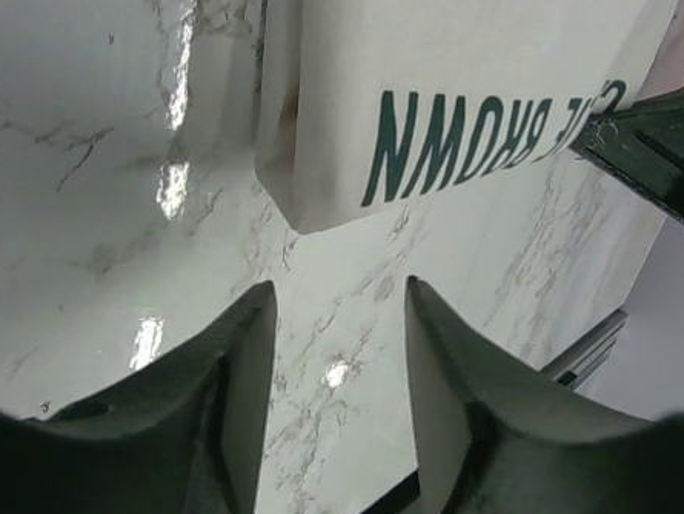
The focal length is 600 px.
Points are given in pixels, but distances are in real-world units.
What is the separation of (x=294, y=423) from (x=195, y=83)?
0.514 ft

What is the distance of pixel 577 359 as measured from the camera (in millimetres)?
690

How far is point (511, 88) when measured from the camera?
0.18 meters

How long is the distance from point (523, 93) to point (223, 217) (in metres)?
0.10

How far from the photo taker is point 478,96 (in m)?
0.17

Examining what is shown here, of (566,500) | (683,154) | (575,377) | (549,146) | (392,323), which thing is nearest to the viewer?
(566,500)

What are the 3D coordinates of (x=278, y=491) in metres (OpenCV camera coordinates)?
(-0.027, 0.101, 0.267)

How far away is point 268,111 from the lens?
14.6 centimetres

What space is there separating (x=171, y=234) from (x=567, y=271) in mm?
390

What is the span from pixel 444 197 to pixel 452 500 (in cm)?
18.3

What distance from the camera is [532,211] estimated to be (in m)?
0.34

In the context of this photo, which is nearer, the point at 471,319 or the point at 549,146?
the point at 549,146

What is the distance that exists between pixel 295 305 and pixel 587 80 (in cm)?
14.1

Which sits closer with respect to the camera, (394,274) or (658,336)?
(394,274)

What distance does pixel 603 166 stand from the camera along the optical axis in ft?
1.01

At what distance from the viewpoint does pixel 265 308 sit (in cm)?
12.7

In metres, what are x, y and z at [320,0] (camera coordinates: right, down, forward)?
(-0.005, -0.054, 0.125)

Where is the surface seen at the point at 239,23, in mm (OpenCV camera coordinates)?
(-24, -54, 135)

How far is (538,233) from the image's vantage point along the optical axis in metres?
0.37

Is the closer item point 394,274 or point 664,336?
point 394,274

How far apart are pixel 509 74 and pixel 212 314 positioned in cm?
11.4

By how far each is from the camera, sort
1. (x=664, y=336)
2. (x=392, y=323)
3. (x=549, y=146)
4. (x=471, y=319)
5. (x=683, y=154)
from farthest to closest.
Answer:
(x=664, y=336) > (x=471, y=319) > (x=683, y=154) > (x=392, y=323) > (x=549, y=146)

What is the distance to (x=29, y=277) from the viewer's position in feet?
0.42
